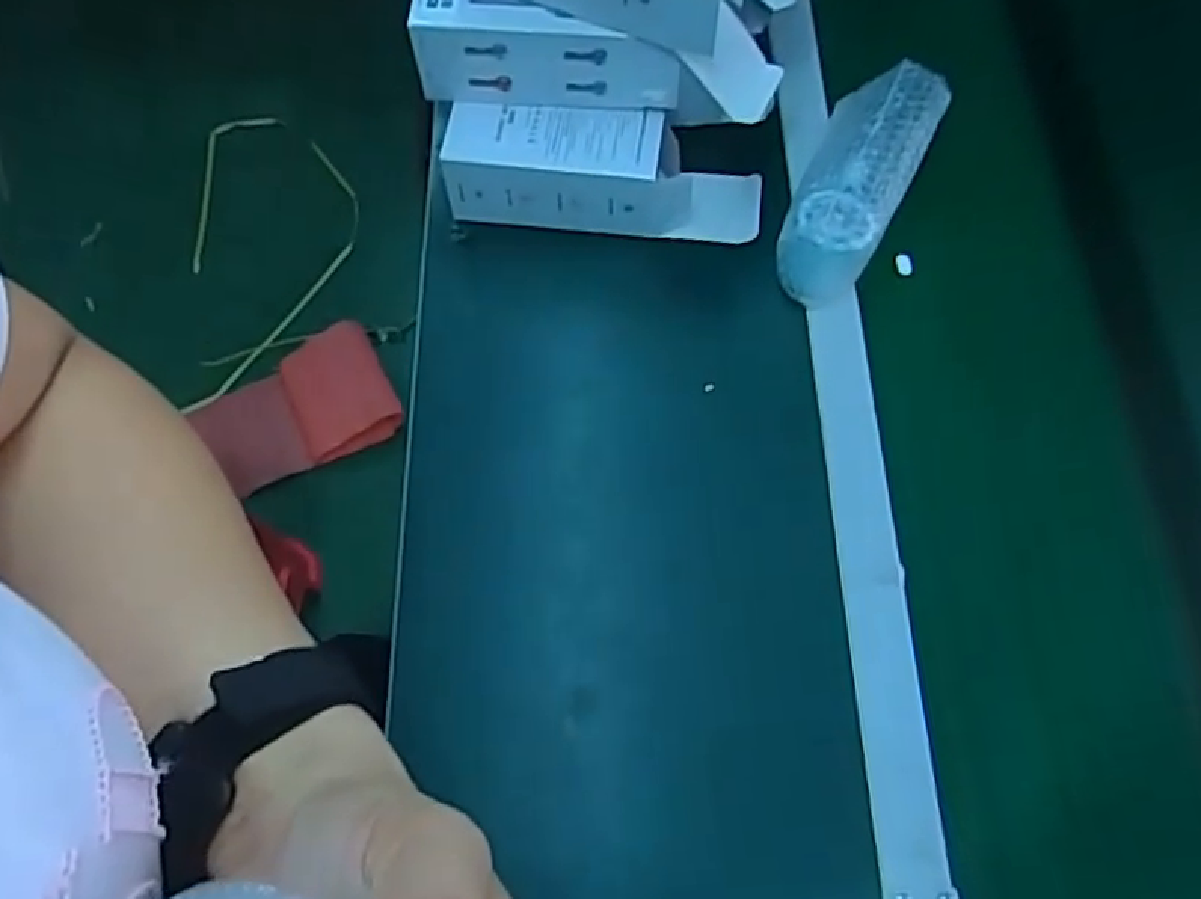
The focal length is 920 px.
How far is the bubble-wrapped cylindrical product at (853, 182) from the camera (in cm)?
71.2
